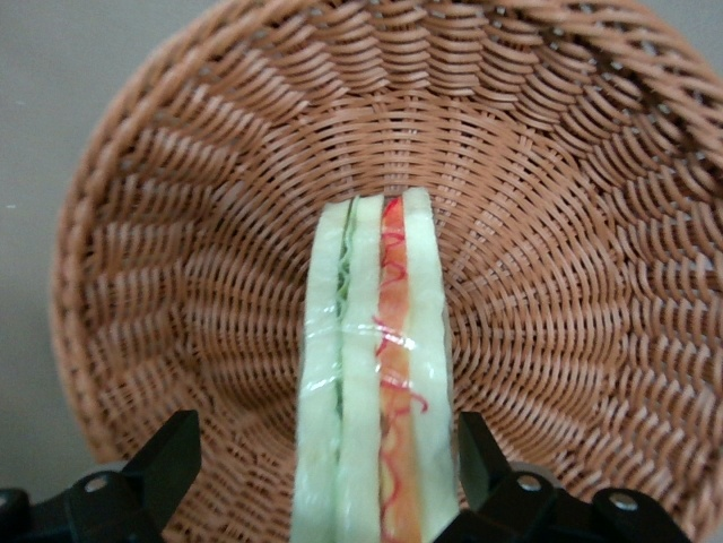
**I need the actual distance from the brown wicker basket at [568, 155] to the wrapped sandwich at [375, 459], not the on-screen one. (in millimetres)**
~150 mm.

